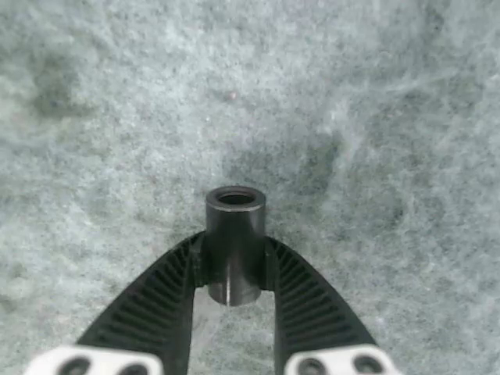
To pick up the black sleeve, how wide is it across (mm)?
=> ~20 millimetres
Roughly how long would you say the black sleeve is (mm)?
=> ~40 millimetres
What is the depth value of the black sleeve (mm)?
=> ~106 millimetres
